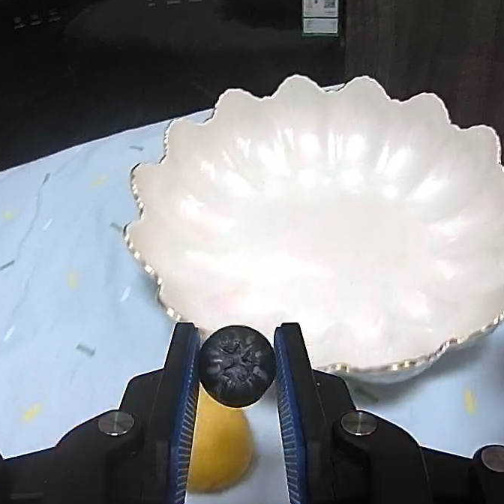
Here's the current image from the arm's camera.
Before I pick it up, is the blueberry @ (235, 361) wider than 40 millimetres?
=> No.
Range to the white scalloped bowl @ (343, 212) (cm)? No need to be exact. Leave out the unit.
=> 36
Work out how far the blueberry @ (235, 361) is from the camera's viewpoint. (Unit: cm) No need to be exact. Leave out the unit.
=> 11
